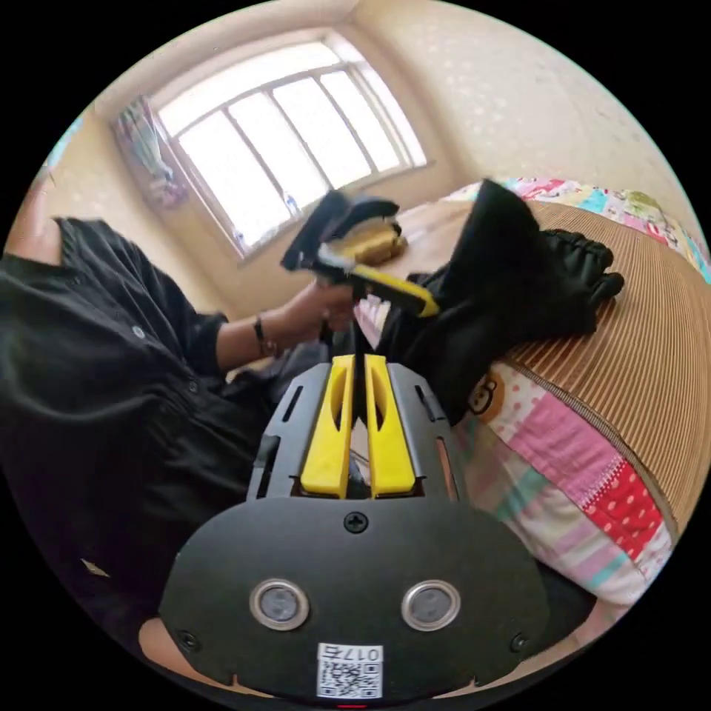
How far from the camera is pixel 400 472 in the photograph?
0.204ft

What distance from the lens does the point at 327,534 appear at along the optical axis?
41 mm

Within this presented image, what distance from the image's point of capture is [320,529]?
0.042 metres

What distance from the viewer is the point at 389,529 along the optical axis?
4.2 centimetres
